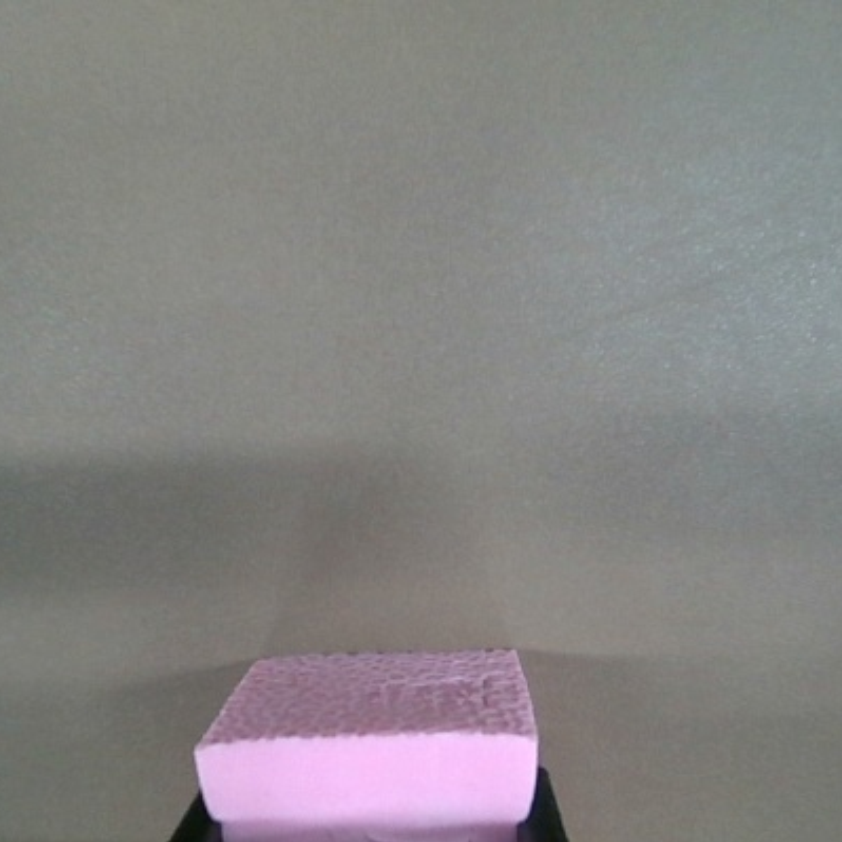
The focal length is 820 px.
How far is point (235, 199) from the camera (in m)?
0.178
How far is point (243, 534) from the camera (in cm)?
18.7
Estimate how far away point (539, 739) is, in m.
0.192
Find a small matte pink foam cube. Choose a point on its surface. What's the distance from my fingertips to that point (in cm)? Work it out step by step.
Where the fingertips would meet: at (377, 807), depth ≈ 16.4 cm
Small matte pink foam cube: at (395, 739), depth ≈ 13.3 cm
Ahead = object depth − fingertip depth = 13.3 − 16.4 = -3.1 cm
Right of the fingertips ≈ 0.5 cm
Down from the fingertips ≈ -2.2 cm
Total distance = √(ahead² + right² + down²) = √((-3.1)² + 0.5² + (-2.2)²) = 3.8 cm
